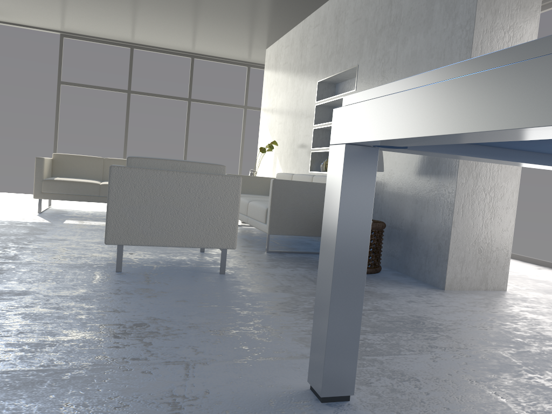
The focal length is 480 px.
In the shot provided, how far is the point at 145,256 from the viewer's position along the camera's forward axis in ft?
10.5

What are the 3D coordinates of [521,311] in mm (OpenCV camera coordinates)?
(1334, 568, 2602)

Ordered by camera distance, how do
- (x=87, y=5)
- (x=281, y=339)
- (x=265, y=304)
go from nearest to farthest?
(x=281, y=339) < (x=265, y=304) < (x=87, y=5)

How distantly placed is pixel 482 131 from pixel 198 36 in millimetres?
6629

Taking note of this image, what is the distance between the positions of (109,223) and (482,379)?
6.45ft

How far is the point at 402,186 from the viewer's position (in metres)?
3.49

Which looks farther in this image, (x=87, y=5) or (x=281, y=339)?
(x=87, y=5)

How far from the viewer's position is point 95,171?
227 inches

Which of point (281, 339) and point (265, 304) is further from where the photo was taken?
point (265, 304)

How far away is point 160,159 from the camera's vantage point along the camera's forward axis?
2.75 metres

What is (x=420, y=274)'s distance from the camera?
3.22 metres

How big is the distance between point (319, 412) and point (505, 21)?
270cm

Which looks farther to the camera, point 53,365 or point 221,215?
point 221,215

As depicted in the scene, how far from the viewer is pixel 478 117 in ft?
2.62

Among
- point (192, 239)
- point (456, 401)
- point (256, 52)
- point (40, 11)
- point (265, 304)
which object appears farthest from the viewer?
point (256, 52)

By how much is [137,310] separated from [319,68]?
3816 millimetres

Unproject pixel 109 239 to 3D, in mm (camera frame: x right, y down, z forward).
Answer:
(-920, 177, 2636)

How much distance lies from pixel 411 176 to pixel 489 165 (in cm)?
56

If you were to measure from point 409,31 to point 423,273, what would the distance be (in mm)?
1773

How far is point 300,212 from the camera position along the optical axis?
382 centimetres

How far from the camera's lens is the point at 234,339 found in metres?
1.76

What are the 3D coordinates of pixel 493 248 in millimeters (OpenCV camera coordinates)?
(1393, 264, 3063)

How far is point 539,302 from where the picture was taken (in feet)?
9.38
